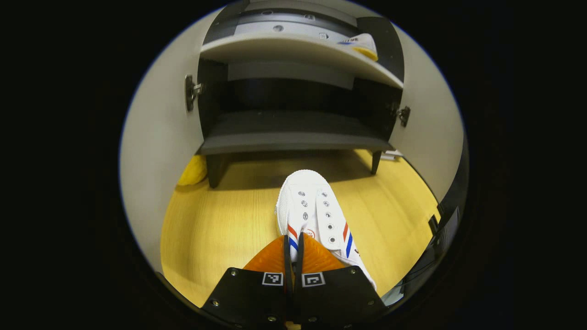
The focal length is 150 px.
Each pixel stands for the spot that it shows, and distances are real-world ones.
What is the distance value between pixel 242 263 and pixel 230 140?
22.4 cm

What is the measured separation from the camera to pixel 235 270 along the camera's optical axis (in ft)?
0.200

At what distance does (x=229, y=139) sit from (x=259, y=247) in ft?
0.671

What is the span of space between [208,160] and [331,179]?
0.860 ft

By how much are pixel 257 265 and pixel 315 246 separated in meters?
0.049

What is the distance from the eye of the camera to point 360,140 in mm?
284

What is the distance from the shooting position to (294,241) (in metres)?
0.110

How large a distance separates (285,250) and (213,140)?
0.225 metres

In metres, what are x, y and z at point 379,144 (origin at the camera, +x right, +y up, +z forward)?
(0.199, 0.059, 0.287)

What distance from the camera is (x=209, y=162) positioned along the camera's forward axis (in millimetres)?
242

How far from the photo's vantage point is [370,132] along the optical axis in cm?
33.5

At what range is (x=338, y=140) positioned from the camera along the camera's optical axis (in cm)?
26.5

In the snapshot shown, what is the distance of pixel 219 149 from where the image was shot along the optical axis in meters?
0.216

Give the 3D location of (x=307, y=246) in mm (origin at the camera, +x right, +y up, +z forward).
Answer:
(13, -73, 101)

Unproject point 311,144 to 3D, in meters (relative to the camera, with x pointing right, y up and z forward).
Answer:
(0.033, 0.044, 0.246)

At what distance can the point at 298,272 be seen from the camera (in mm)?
68

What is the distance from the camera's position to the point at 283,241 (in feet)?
0.360
